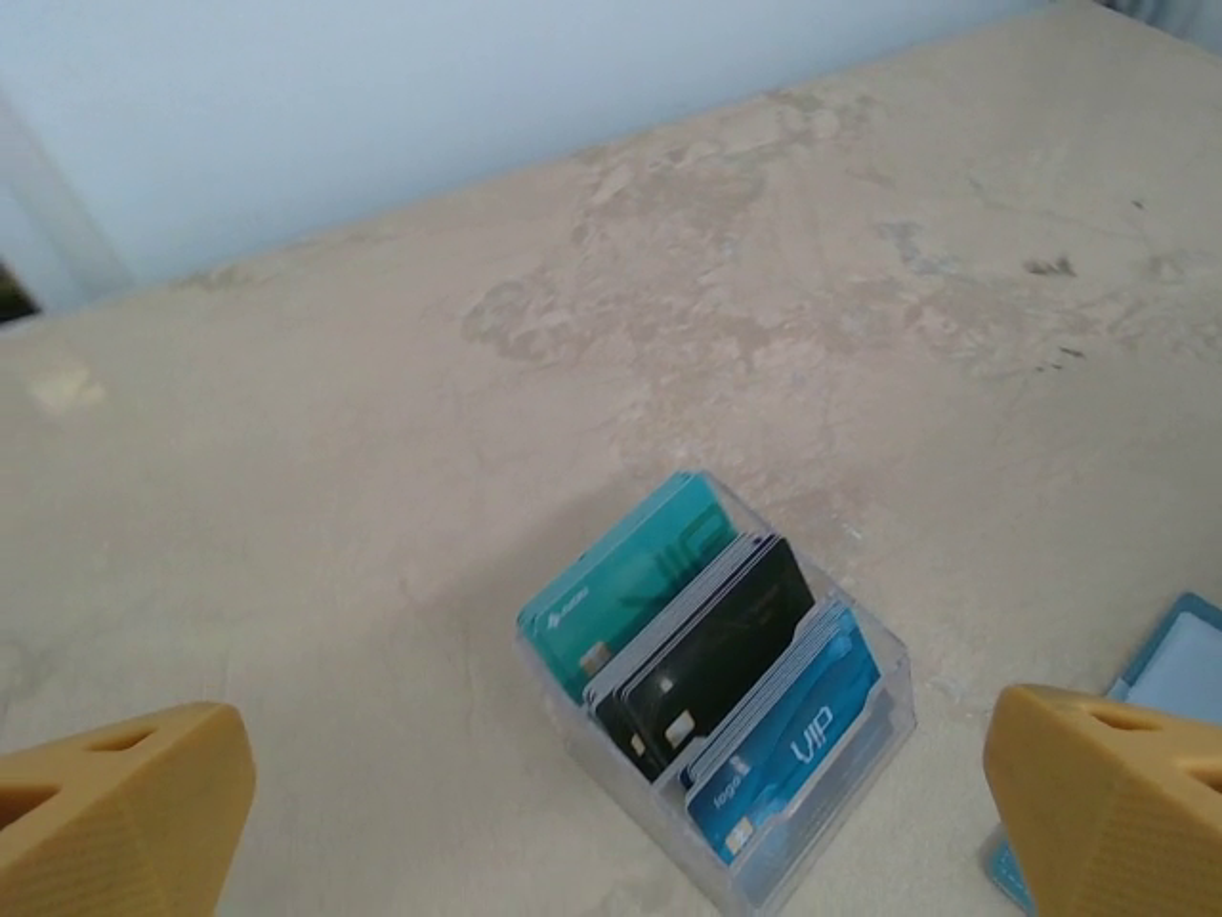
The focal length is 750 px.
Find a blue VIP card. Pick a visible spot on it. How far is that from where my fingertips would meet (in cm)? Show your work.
Where the fingertips would meet: at (609, 725), depth ≈ 9.4 cm
Blue VIP card: at (783, 749), depth ≈ 25.5 cm
Forward = object depth − fingertip depth = 25.5 − 9.4 = 16.1 cm
Right of the fingertips ≈ 6.1 cm
Down from the fingertips ≈ 6.7 cm
Distance = √(forward² + right² + down²) = √(16.1² + 6.1² + 6.7²) = 18.5 cm
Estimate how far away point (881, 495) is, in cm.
36.2
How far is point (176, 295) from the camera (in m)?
0.480
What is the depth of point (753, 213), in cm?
50.3
